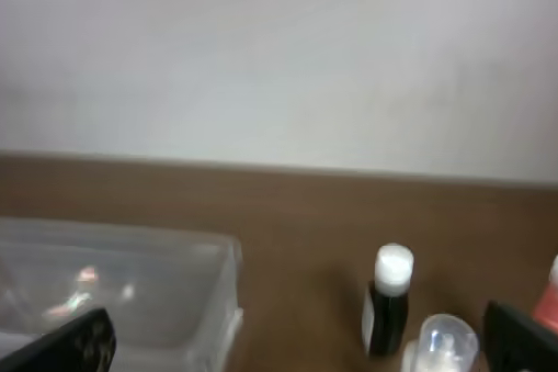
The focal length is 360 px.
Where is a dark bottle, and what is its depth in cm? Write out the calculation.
Position in the image: (386, 311)
Opposite edges: (365, 297), (407, 303)
Apparent size = √((407 − 365)² + (303 − 297)²) = 42 px
Real size ≈ 3.6 cm
Depth = focal length × real size / apparent size = 360 × 3.6 / 42 = 30.9 cm
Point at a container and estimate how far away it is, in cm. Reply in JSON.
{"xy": [30, 270], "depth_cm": 40.6}
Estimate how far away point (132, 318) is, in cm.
38.6
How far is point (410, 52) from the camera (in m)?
0.532
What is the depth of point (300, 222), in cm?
52.4
